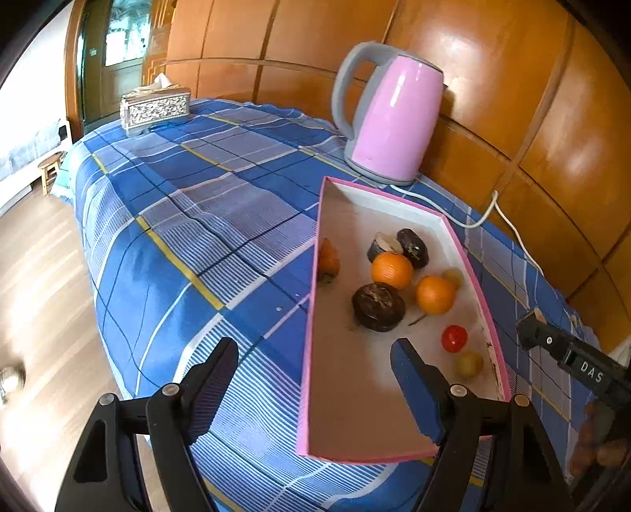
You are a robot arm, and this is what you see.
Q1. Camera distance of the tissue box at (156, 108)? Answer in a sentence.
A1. The tissue box at (156, 108) sits 36.0 cm from the camera.

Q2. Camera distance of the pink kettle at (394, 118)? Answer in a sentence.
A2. The pink kettle at (394, 118) sits 30.9 cm from the camera.

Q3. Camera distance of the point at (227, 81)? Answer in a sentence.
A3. The point at (227, 81) sits 62.6 cm from the camera.

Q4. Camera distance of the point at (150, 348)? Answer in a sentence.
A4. The point at (150, 348) sits 17.0 cm from the camera.

